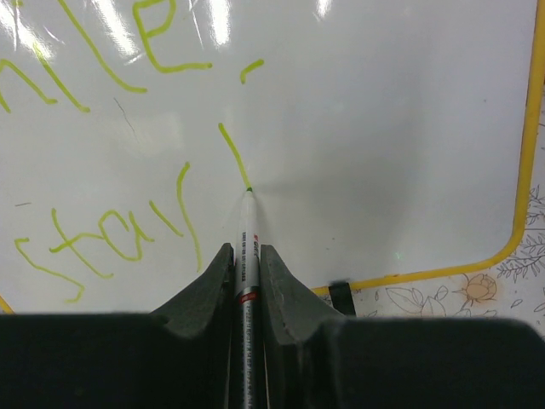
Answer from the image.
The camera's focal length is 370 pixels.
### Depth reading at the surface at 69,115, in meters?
Approx. 0.183m.

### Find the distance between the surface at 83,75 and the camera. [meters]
Approx. 0.172m.

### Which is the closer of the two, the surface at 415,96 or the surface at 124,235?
The surface at 415,96.

